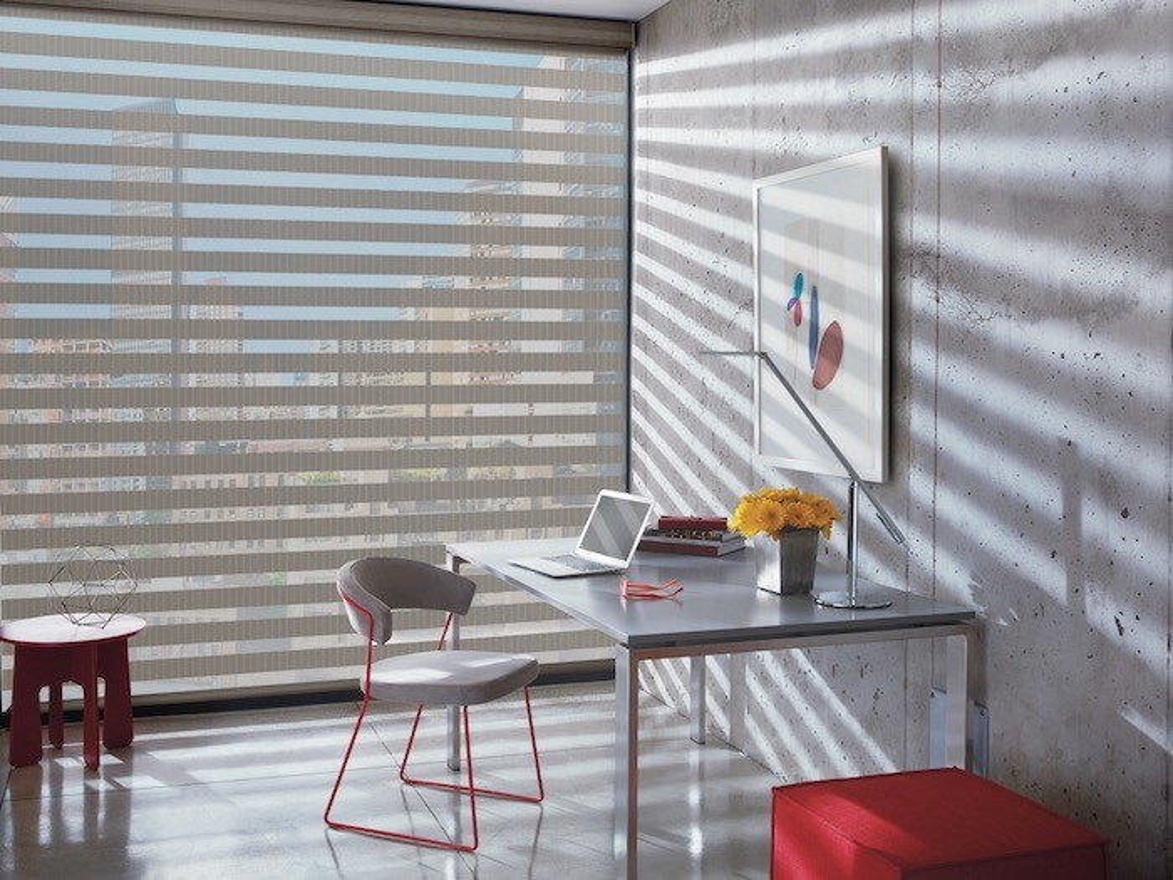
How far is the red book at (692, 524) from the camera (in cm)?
407.8
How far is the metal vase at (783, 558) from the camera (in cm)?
332.6
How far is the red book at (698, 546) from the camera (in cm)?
399.6
